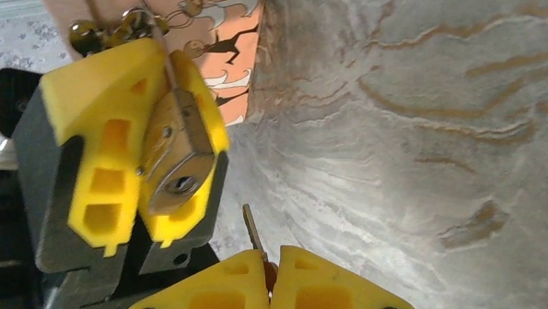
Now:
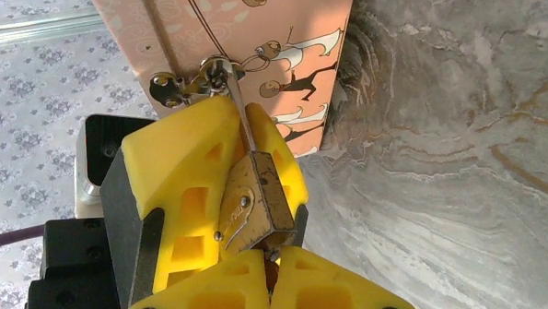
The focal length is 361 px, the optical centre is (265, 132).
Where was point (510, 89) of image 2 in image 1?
[364, 21]
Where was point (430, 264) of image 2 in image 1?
[331, 205]
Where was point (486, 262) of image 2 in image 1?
[366, 190]
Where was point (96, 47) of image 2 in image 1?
[28, 33]
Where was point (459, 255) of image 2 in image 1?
[348, 190]
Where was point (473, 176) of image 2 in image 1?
[349, 111]
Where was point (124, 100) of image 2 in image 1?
hidden
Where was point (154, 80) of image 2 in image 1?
moved
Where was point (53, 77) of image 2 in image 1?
out of view
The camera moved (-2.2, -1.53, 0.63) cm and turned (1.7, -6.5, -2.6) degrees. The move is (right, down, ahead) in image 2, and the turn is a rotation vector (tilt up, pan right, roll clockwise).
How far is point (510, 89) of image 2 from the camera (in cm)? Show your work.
In image 1: (364, 21)
Lens distortion: small
Corrected for the turn = (364, 21) rotated by (-1.7, 6.5, 2.6) degrees = (413, 34)
Parallax in x = 413 - 510 = -97 px
Pixels from centre = 413 - 265 = 148 px
Depth = (focal length * move right - pixels from centre * move ahead) / parallax = (361 * (-2.2) - 148 * 0.63) / (-97) = (-794.2 - 93.24) / (-97) = -887.44 / (-97) = 9.1 cm
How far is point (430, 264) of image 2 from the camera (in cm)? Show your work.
In image 1: (331, 205)
Lens distortion: small
Corrected for the turn = (331, 205) rotated by (-1.7, 6.5, 2.6) degrees = (371, 222)
Parallax in x = 371 - 430 = -59 px
Pixels from centre = 371 - 265 = 106 px
Depth = (focal length * move right - pixels from centre * move ahead) / parallax = (361 * (-2.2) - 106 * 0.63) / (-59) = (-794.2 - 66.78) / (-59) = -860.98 / (-59) = 14.6 cm
